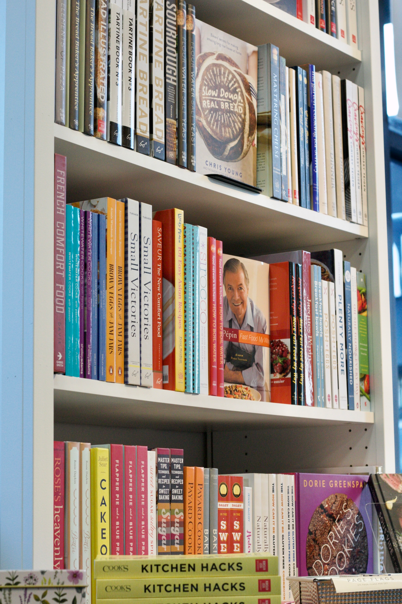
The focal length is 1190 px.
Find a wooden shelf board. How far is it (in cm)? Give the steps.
Position in the image: (181, 409)
Edge pixels: (56, 399), (372, 421)
Size in pixels = sqrt((372 - 56)^2 + (421 - 399)^2) = 317 px
Actual size ≈ 55.0 cm
Depth = focal length * actual size / size in pixels = 1190 * 55.0 / 317 = 206.5 cm
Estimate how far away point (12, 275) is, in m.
1.761
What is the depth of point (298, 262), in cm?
229.1
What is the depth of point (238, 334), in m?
2.168
